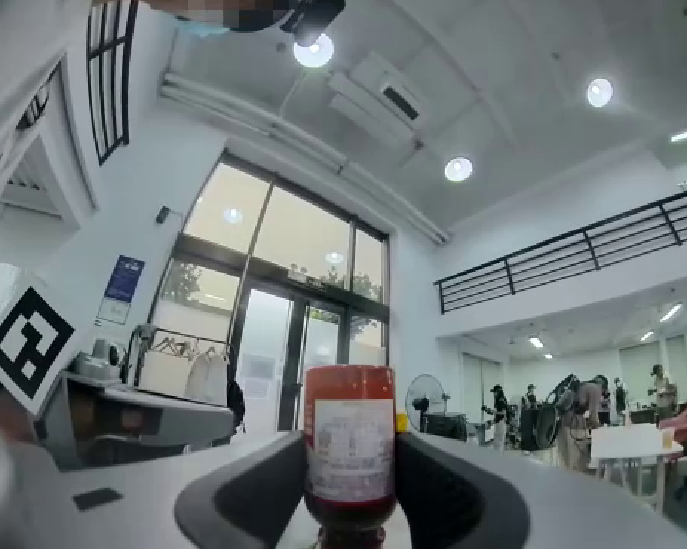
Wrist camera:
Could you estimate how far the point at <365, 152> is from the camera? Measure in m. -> Roughly 4.56m.
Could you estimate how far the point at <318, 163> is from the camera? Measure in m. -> Roughly 3.89m.
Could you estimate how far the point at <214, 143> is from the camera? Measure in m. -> Roughly 3.00m.
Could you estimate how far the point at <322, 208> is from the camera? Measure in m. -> Roughly 4.16m.
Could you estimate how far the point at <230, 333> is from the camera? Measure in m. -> Roughly 2.40m.
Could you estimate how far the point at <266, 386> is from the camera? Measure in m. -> Roughly 2.41m.
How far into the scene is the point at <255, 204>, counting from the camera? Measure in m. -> 3.33m.
